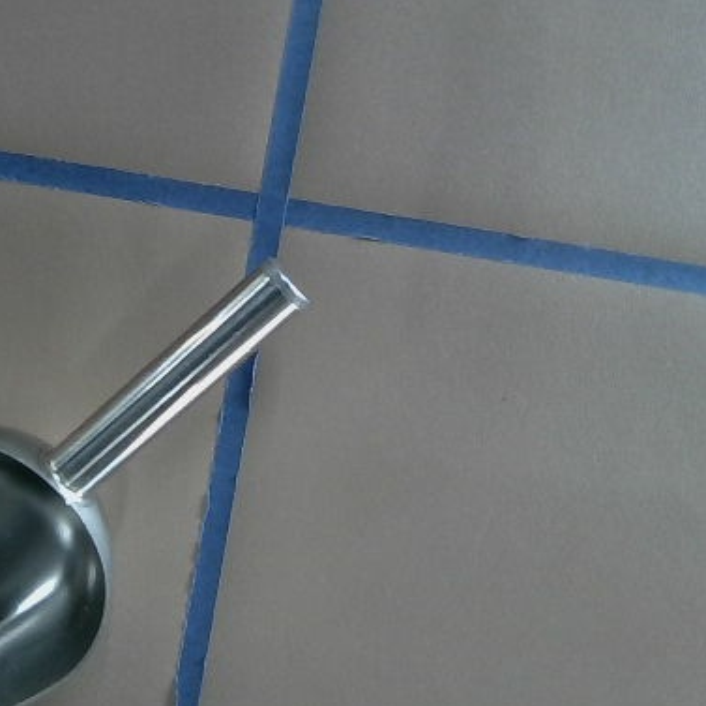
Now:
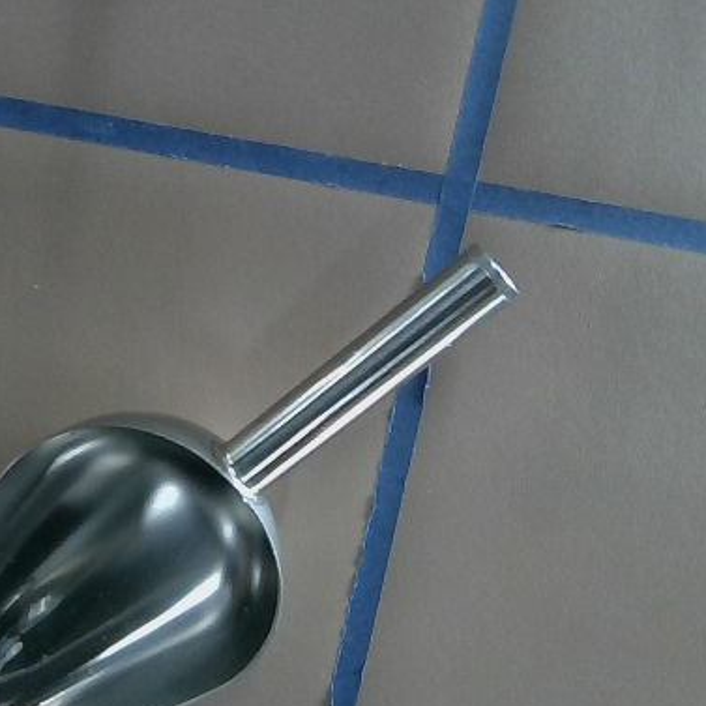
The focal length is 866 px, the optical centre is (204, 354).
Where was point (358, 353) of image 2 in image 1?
[168, 361]
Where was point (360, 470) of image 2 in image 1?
[194, 471]
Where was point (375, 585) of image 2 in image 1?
[213, 578]
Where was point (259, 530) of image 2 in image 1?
[85, 531]
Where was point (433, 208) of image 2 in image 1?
[250, 224]
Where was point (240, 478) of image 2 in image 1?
[64, 483]
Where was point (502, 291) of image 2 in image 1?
[292, 300]
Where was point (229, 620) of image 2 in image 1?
[67, 619]
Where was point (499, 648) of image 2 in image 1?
[329, 632]
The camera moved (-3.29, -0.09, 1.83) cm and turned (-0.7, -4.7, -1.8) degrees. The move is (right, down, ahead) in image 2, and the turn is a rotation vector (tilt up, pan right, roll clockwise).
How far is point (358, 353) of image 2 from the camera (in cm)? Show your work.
Match in image 1: (168, 361)
Lens distortion: small
Corrected for the turn = (168, 361) rotated by (0.7, 4.7, 1.8) degrees = (239, 350)
Disparity in x = 239 - 358 = -119 px
Pixels from centre = 239 - 204 = 35 px
Depth = (focal length * move right - pixels from centre * move ahead) / disparity = (866 * (-3.29) - 35 * 1.83) / (-119) = (-2849.14 - 64.05) / (-119) = -2913.19 / (-119) = 24.5 cm
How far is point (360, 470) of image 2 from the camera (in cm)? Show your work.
Match in image 1: (194, 471)
Lens distortion: small
Corrected for the turn = (194, 471) rotated by (0.7, 4.7, 1.8) degrees = (262, 461)
Disparity in x = 262 - 360 = -98 px
Pixels from centre = 262 - 204 = 58 px
Depth = (focal length * move right - pixels from centre * move ahead) / disparity = (866 * (-3.29) - 58 * 1.83) / (-98) = (-2849.14 - 106.14) / (-98) = -2955.28 / (-98) = 30.2 cm
